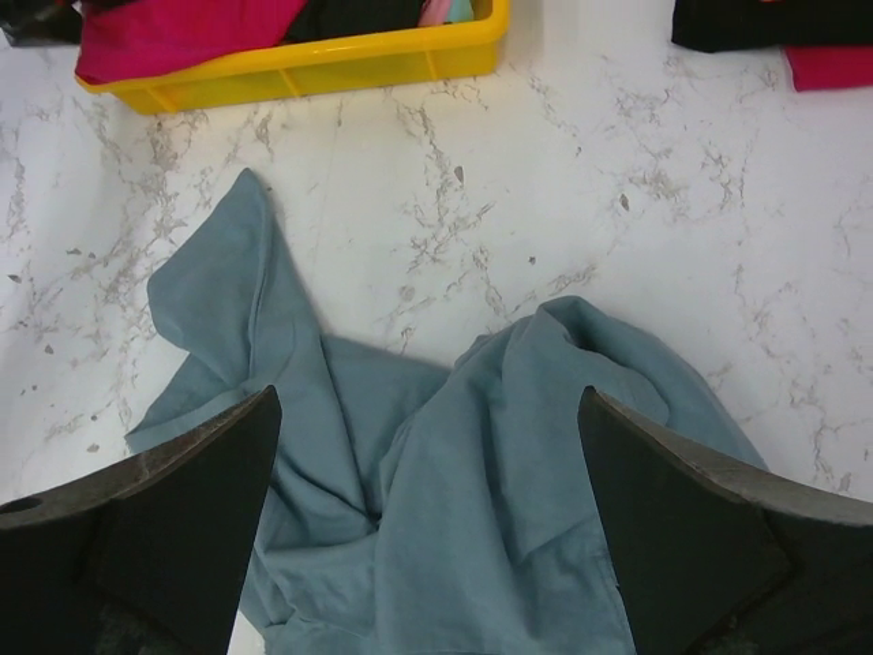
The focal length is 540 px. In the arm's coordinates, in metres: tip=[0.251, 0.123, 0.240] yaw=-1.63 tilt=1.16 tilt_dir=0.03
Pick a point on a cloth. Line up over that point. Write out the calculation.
Cloth: pixel (143, 37)
Where the gripper would land: (496, 447)
Error right in the picture ≈ -0.265 m
Error up in the picture ≈ 0.326 m
Picture right, in the arm's axes = (cos(yaw), sin(yaw)) = (cos(-1.63), sin(-1.63)) = (-0.059, -0.998)
Picture up, in the arm's axes = (-sin(yaw), cos(yaw)) = (0.998, -0.059)
Move = error right × picture right + error up × picture up = -0.265 × (-0.059, -0.998) + 0.326 × (0.998, -0.059) = (0.341, 0.245) m
Goal = tip + move = (0.251, 0.123) + (0.341, 0.245) = (0.592, 0.368) m
Distance to move = √(0.341² + 0.245²) = 0.420 m
Lined up before moving (within 0.02 m)? 0.420 ≥ 0.02, so no
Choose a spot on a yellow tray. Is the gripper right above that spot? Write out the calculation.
Yellow tray: pixel (465, 48)
Where the gripper would land: (496, 447)
Error right in the picture ≈ -0.010 m
Error up in the picture ≈ 0.300 m
Picture right, in the arm's axes = (cos(yaw), sin(yaw)) = (cos(-1.63), sin(-1.63)) = (-0.059, -0.998)
Picture up, in the arm's axes = (-sin(yaw), cos(yaw)) = (0.998, -0.059)
Move = error right × picture right + error up × picture up = -0.010 × (-0.059, -0.998) + 0.300 × (0.998, -0.059) = (0.300, -0.008) m
Goal = tip + move = (0.251, 0.123) + (0.300, -0.008) = (0.551, 0.115) m
Distance to move = √(0.300² + (-0.008)²) = 0.300 m
Lined up (within 0.02 m)? 0.300 ≥ 0.02, so no
